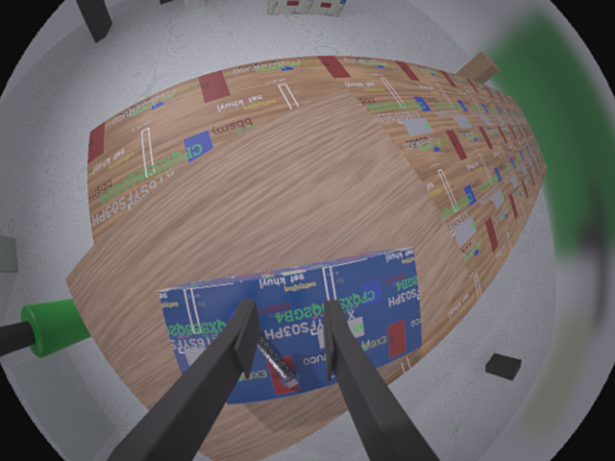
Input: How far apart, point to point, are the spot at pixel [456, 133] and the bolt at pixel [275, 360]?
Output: 49.1cm
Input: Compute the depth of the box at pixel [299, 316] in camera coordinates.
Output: 13.4cm
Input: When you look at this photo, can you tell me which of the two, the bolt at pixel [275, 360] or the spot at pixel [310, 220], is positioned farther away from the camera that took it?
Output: the spot at pixel [310, 220]
